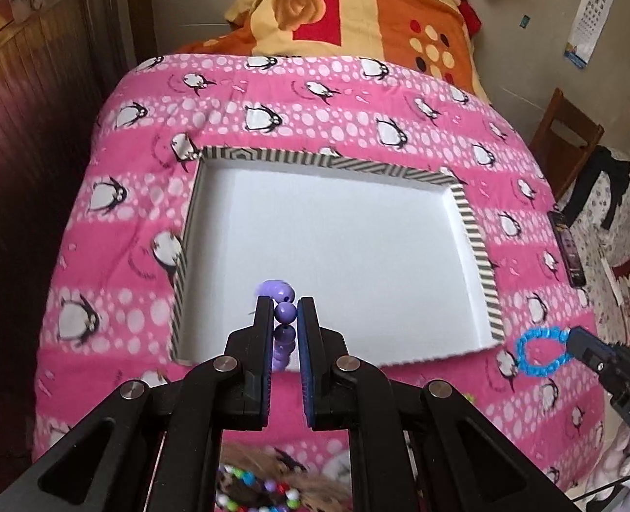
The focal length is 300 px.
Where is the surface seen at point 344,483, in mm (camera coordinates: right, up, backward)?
(29, -178, -185)

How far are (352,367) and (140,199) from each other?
296 mm

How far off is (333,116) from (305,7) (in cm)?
25.5

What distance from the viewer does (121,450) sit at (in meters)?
0.041

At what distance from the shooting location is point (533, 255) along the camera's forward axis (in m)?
0.403

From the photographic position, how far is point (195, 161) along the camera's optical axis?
0.325 metres

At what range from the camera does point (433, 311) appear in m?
0.312

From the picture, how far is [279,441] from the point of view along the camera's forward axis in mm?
223

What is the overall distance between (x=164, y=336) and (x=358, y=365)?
8.70 inches

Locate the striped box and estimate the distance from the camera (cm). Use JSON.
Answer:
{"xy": [477, 248], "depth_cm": 33.2}

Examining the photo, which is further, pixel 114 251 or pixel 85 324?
pixel 114 251

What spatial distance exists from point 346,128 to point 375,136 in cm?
4.5

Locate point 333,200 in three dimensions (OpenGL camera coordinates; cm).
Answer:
(2.2, 6.3, -34.3)

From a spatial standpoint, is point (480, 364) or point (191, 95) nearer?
point (480, 364)

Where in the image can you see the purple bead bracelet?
(285, 313)

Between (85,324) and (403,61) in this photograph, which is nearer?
(85,324)

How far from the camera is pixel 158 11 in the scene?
480mm

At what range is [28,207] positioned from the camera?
11.21 inches

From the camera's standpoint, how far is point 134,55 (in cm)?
49.0
